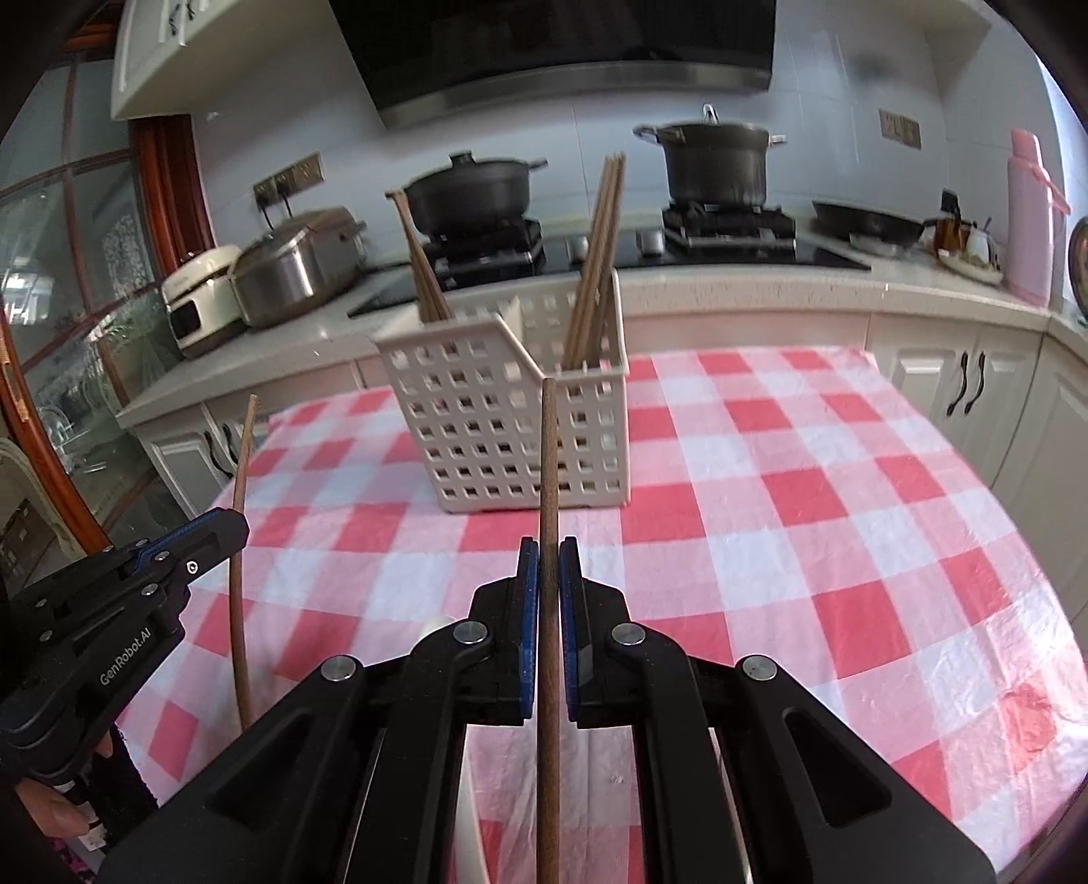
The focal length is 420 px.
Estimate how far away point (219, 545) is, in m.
0.13
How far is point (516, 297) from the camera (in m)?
0.28
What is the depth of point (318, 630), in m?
0.23
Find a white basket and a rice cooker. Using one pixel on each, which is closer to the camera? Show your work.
White basket: pixel (466, 379), depth ≈ 24.1 cm
Rice cooker: pixel (202, 293), depth ≈ 68.0 cm
Compare the depths: 24.1 < 68.0
Closer to the camera: white basket
